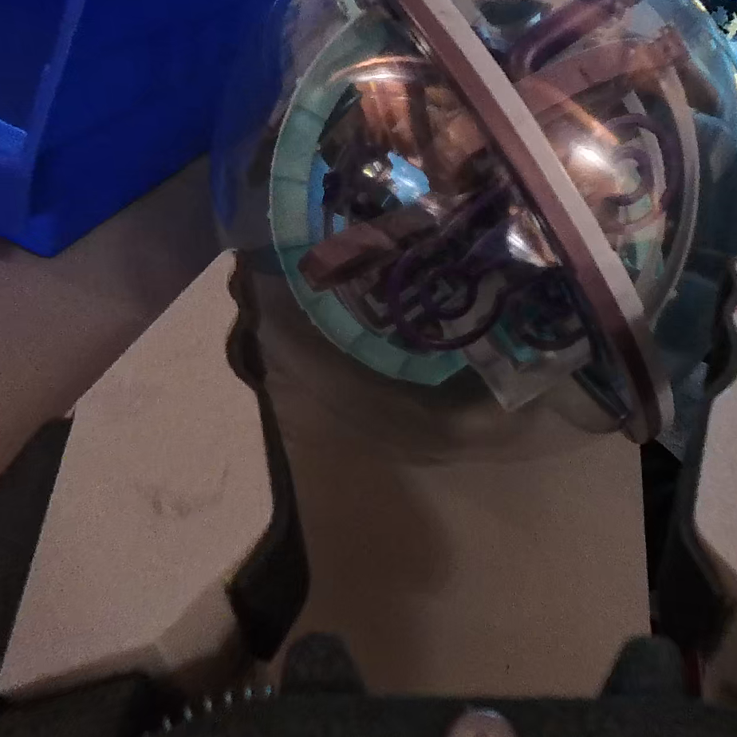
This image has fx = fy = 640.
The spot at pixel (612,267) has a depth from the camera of 0.102m.
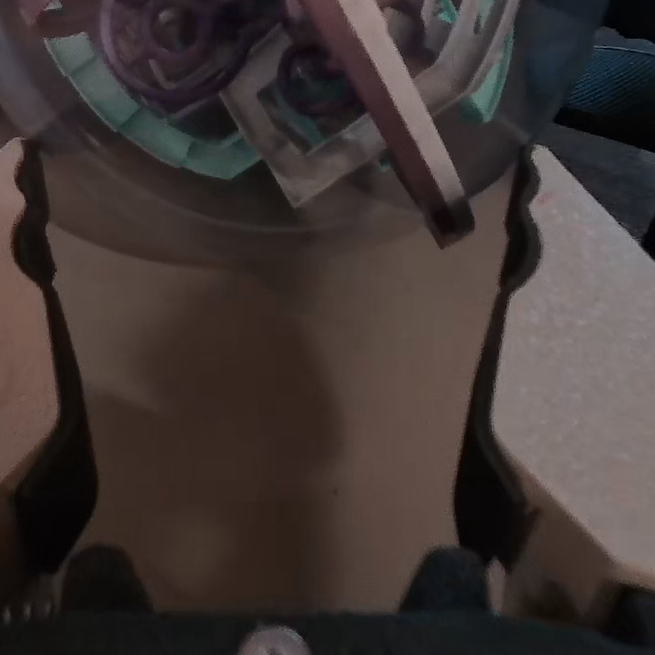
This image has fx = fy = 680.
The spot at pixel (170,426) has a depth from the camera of 0.182m.
